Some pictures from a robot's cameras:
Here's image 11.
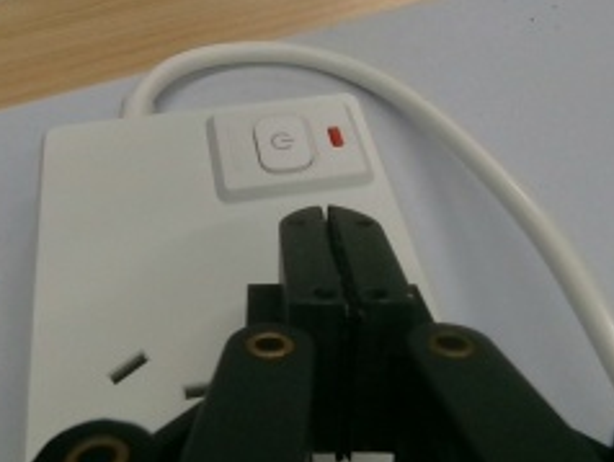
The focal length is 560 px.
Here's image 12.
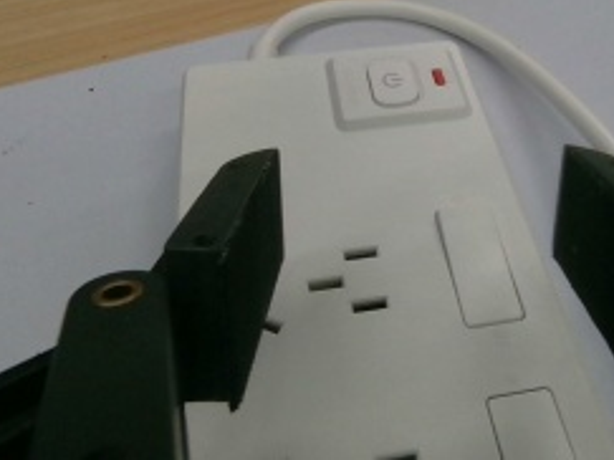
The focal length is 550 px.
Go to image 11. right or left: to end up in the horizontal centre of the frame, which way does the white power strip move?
right

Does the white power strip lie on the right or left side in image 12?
right

